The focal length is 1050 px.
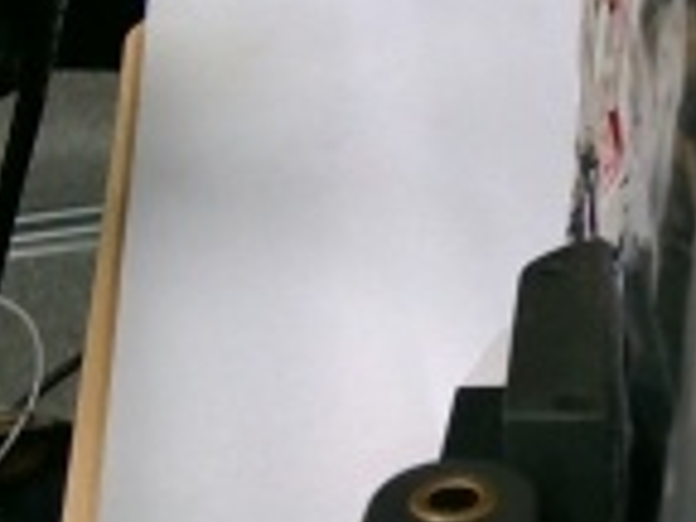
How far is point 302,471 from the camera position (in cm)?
34.0

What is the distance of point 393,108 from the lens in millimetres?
473

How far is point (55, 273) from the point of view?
144.2 cm

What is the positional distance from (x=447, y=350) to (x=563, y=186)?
96 mm

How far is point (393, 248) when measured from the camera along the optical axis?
406 mm

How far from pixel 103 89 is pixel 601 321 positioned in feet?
5.681

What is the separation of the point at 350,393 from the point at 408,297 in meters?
0.046

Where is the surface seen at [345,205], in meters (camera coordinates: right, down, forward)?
(0.001, -0.022, 0.430)

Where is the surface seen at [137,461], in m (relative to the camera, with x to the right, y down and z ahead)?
(-0.063, 0.063, 0.354)

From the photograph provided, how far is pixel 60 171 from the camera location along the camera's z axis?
160.8 cm

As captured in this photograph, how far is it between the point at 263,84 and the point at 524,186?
0.470 feet

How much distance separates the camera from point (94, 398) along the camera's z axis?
0.390m

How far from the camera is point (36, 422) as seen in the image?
1.733ft

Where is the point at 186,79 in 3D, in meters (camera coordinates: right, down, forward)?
(-0.070, -0.083, 0.513)

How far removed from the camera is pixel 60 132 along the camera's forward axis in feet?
5.524

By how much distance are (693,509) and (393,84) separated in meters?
0.433

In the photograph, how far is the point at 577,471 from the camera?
0.077 m

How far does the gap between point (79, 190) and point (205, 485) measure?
127.8cm
